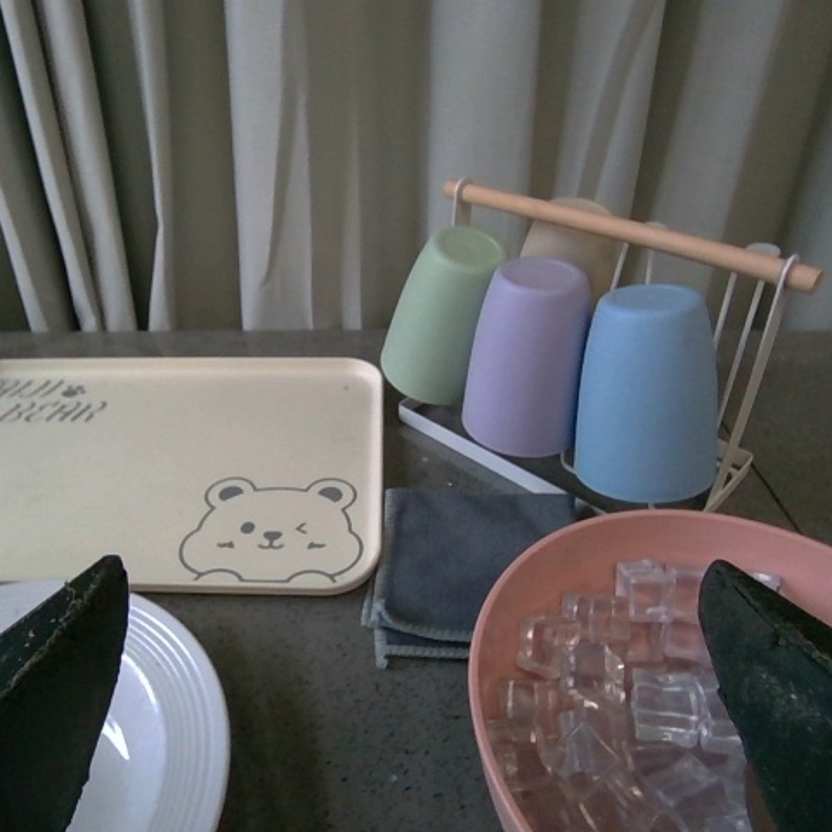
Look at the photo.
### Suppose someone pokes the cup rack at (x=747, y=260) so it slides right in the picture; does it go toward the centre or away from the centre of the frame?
Away from the centre

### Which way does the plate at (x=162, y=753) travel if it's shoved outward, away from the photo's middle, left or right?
Left

